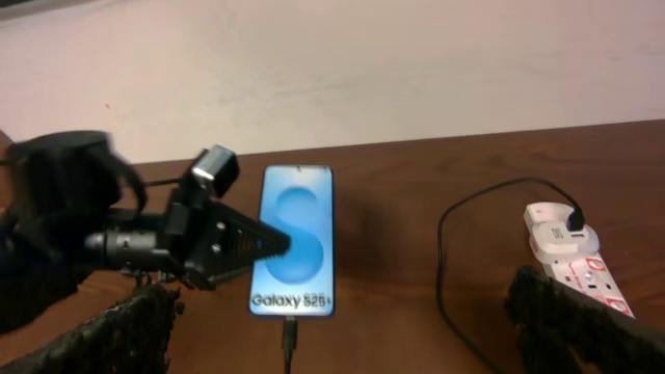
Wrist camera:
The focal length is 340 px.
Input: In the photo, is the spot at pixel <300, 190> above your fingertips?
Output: Yes
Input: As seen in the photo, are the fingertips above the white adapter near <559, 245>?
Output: No
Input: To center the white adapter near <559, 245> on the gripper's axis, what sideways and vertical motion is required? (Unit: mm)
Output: Right: 283 millimeters; down: 169 millimeters
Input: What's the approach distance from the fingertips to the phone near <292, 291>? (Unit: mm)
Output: Roughly 156 millimeters
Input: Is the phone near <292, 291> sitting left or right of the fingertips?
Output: Left
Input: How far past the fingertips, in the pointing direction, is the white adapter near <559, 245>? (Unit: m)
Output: Roughly 0.276 meters
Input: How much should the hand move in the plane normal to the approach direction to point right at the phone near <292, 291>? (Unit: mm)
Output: Left: 33 millimeters; down: 134 millimeters
